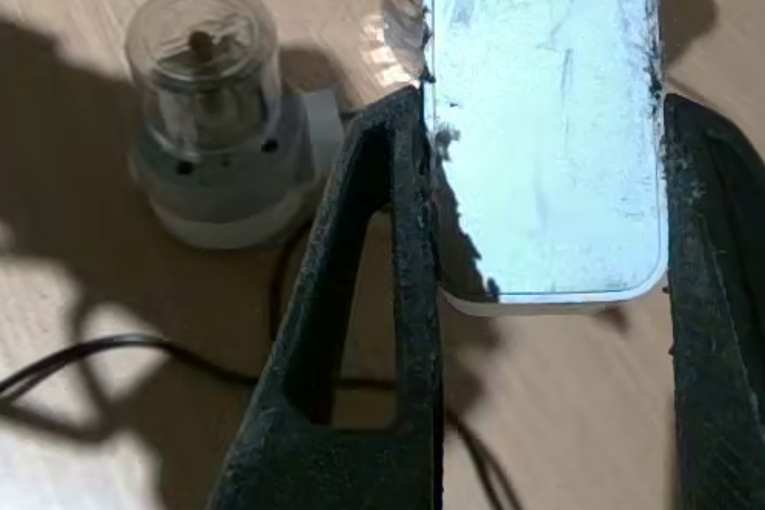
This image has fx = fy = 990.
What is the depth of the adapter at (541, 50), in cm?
11.0
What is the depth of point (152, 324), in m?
0.35
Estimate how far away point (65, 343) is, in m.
0.34
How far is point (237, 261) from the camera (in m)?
0.36
